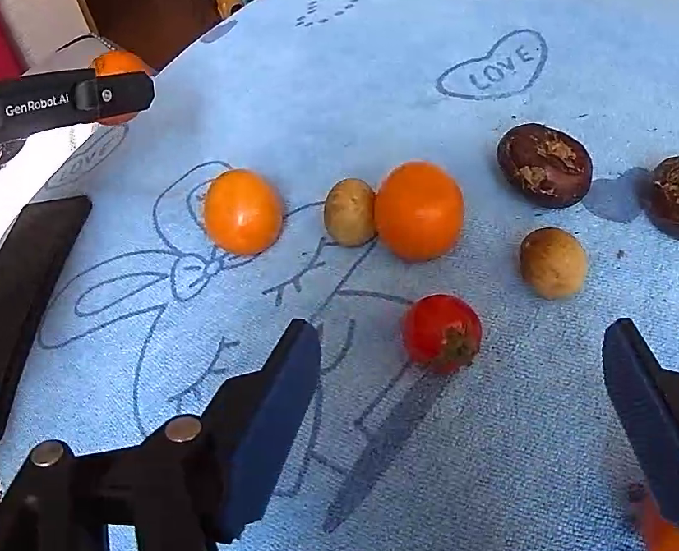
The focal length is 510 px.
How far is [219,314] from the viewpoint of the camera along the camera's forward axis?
8.68 inches

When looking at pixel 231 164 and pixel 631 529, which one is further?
pixel 231 164

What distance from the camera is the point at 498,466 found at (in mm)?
144

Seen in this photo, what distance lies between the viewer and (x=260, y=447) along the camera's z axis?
88 mm

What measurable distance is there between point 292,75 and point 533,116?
0.174 meters

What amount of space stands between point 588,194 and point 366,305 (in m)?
0.108

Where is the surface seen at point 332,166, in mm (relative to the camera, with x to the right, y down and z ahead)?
(-4, -57, 262)

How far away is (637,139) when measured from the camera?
207mm

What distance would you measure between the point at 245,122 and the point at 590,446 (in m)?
0.270

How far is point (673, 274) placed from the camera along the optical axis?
161mm

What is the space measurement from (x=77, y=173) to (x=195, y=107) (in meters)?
0.103

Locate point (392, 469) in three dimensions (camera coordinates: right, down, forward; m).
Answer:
(0.014, 0.063, 0.155)

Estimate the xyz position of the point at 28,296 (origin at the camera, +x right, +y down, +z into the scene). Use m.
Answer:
(-0.186, 0.020, 0.258)

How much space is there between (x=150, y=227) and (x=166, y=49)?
9.149ft

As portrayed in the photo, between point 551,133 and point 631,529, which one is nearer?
point 631,529

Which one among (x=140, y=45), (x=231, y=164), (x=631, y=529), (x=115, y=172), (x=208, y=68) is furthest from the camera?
(x=140, y=45)

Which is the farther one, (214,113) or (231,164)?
(214,113)

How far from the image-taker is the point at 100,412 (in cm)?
20.7

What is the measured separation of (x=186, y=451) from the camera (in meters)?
0.080

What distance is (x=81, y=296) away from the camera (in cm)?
25.8

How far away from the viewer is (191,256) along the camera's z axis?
0.249 meters

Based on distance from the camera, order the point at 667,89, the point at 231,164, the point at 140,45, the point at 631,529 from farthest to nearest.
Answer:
the point at 140,45 → the point at 231,164 → the point at 667,89 → the point at 631,529

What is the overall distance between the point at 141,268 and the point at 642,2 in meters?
0.373
